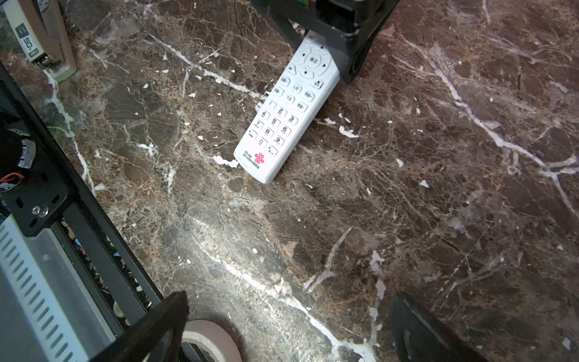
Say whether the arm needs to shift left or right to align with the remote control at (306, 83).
right
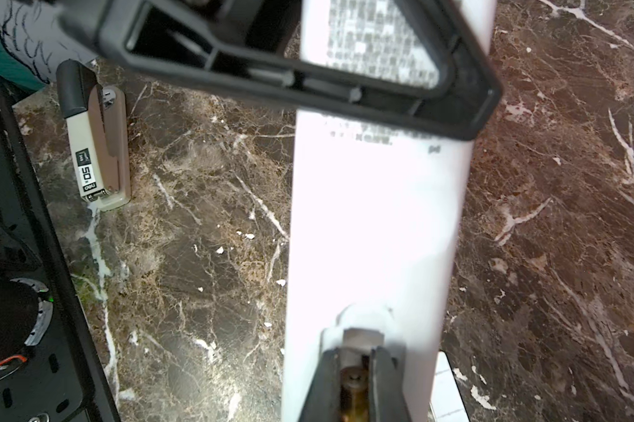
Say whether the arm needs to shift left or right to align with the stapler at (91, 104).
left
